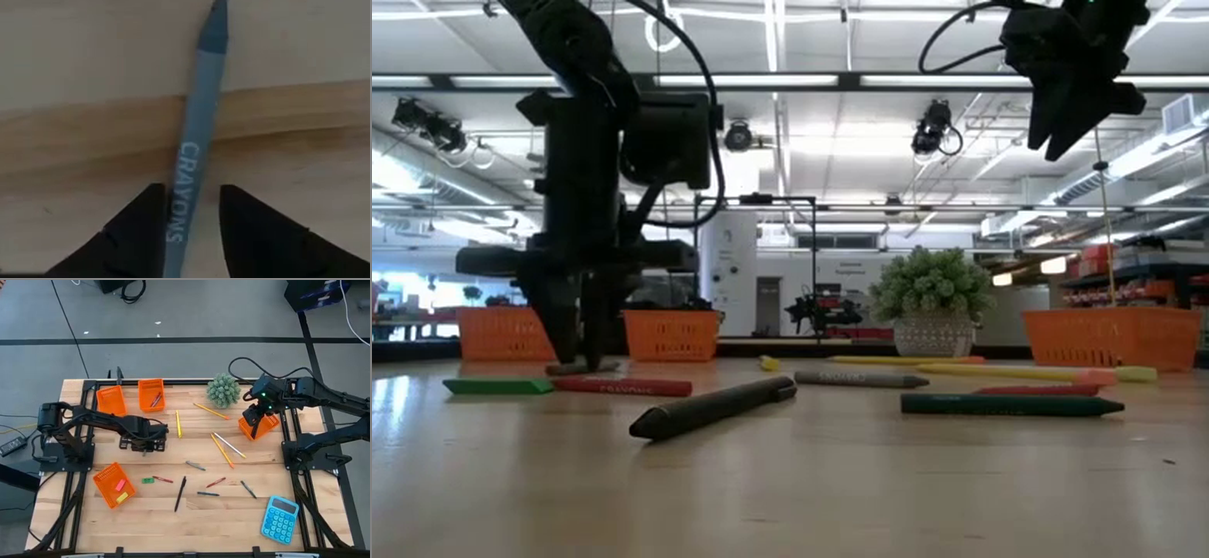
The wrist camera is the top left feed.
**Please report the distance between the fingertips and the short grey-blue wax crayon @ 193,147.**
The fingertips are 1.7 centimetres from the short grey-blue wax crayon @ 193,147.

